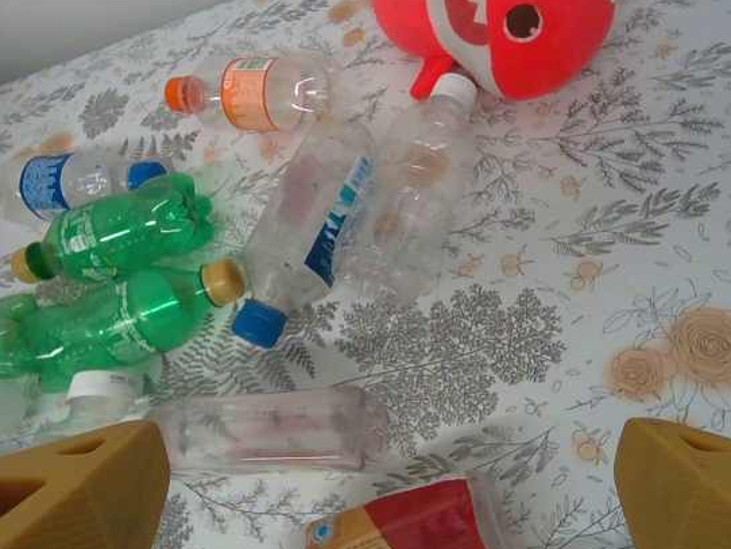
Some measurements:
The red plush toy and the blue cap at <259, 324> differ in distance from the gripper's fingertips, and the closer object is the blue cap.
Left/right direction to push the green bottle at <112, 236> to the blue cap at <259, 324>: right.
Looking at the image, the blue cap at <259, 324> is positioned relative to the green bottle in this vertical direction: down.
